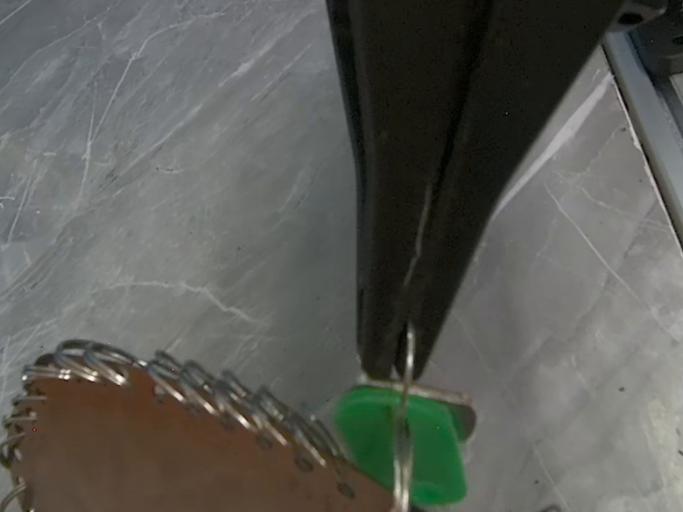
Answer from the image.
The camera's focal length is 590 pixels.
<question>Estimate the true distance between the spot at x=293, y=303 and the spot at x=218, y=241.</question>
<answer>58 millimetres</answer>
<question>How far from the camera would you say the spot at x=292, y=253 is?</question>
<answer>268 millimetres</answer>
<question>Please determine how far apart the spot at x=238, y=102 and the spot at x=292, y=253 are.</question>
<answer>122 millimetres</answer>
